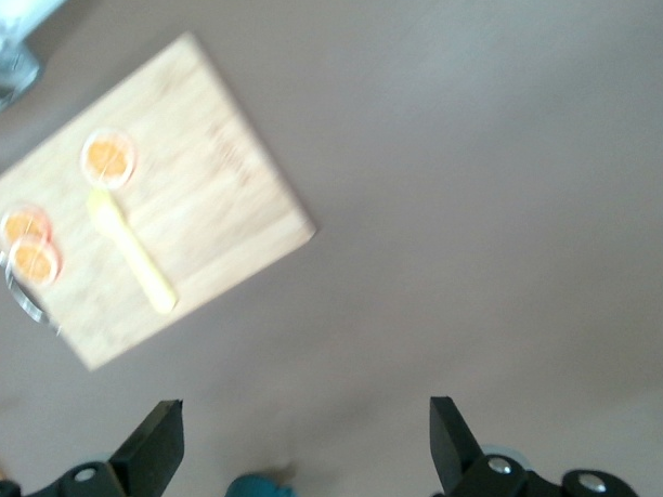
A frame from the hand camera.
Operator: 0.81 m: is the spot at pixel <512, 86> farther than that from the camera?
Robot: no
